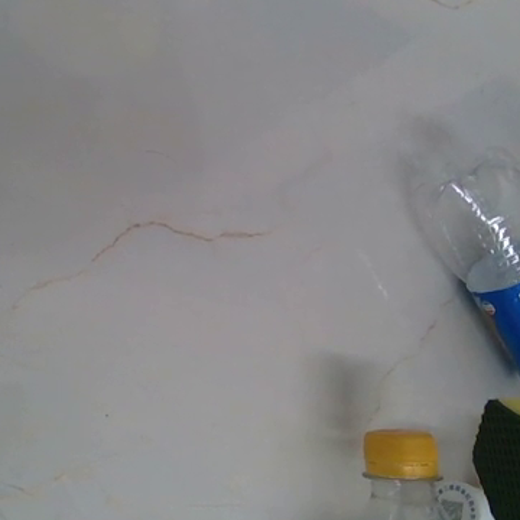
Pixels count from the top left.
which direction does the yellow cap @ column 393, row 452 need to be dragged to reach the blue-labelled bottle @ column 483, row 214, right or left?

right

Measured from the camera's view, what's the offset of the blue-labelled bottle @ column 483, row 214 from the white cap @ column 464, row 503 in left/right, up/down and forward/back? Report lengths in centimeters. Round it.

right 4, then up 13, then forward 6

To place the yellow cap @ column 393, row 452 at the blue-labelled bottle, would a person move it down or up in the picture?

up

